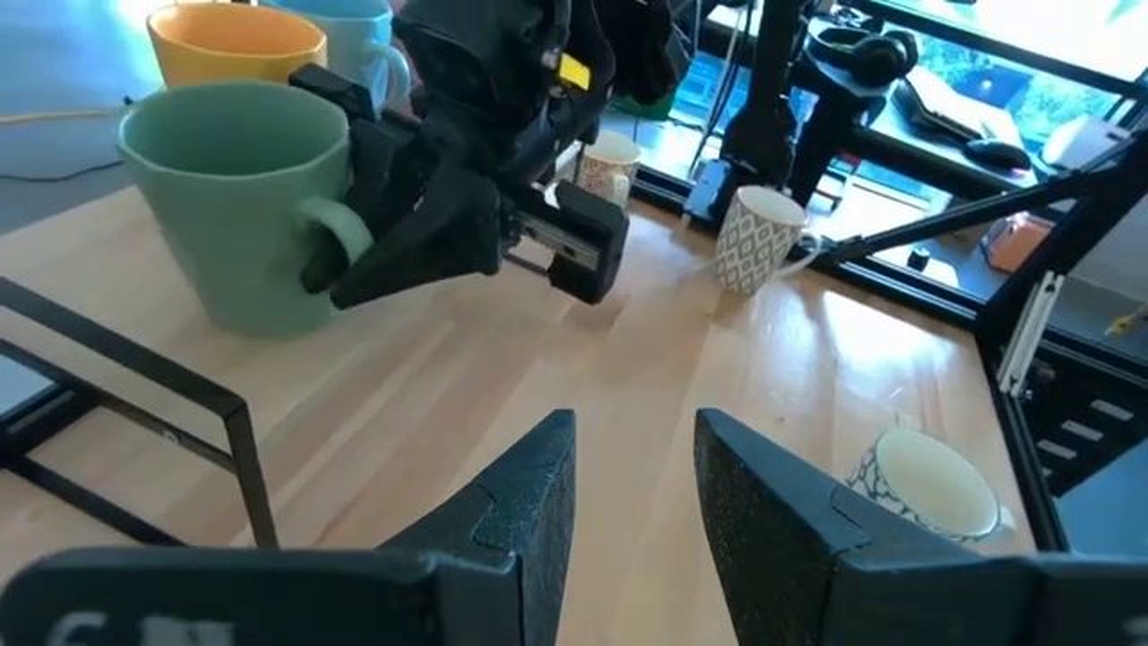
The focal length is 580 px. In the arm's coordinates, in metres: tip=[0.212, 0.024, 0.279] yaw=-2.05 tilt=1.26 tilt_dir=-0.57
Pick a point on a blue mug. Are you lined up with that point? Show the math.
Blue mug: pixel (365, 60)
Spot straight below the gripper: below the image
Error right in the image ≈ -0.148 m
Error up in the image ≈ 0.354 m
Image right, in the arm's axes = (cos(yaw), sin(yaw)) = (cos(-2.05), sin(-2.05)) = (-0.461, -0.887)
Image up, in the arm's axes = (-sin(yaw), cos(yaw)) = (0.887, -0.461)
Move = error right · image right + error up · image up = -0.148 · (-0.461, -0.887) + 0.354 · (0.887, -0.461) = (0.382, -0.032) m
New position = tip + move = (0.212, 0.024) + (0.382, -0.032) = (0.594, -0.008) m
Length of the move = √(0.382² + (-0.032)²) = 0.383 m
Lined up (within 0.02 m)? 0.383 ≥ 0.02, so no
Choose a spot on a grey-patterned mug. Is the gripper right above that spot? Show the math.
Grey-patterned mug: pixel (915, 476)
Spot straight below the gripper: below the image
Error right in the image ≈ 0.287 m
Error up in the image ≈ 0.183 m
Image right, in the arm's axes = (cos(yaw), sin(yaw)) = (cos(-2.05), sin(-2.05)) = (-0.461, -0.887)
Image up, in the arm's axes = (-sin(yaw), cos(yaw)) = (0.887, -0.461)
Move = error right · image right + error up · image up = 0.287 · (-0.461, -0.887) + 0.183 · (0.887, -0.461) = (0.030, -0.339) m
New position = tip + move = (0.212, 0.024) + (0.030, -0.339) = (0.242, -0.315) m
Length of the move = √(0.030² + (-0.339)²) = 0.340 m
Lined up (within 0.02 m)? 0.340 ≥ 0.02, so no
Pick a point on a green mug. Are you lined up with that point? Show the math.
Green mug: pixel (234, 144)
Spot straight below the gripper: below the image
Error right in the image ≈ -0.166 m
Error up in the image ≈ 0.201 m
Image right, in the arm's axes = (cos(yaw), sin(yaw)) = (cos(-2.05), sin(-2.05)) = (-0.461, -0.887)
Image up, in the arm's axes = (-sin(yaw), cos(yaw)) = (0.887, -0.461)
Move = error right · image right + error up · image up = -0.166 · (-0.461, -0.887) + 0.201 · (0.887, -0.461) = (0.255, 0.055) m
New position = tip + move = (0.212, 0.024) + (0.255, 0.055) = (0.467, 0.079) m
Length of the move = √(0.255² + 0.055²) = 0.261 m
Lined up (within 0.02 m)? 0.261 ≥ 0.02, so no
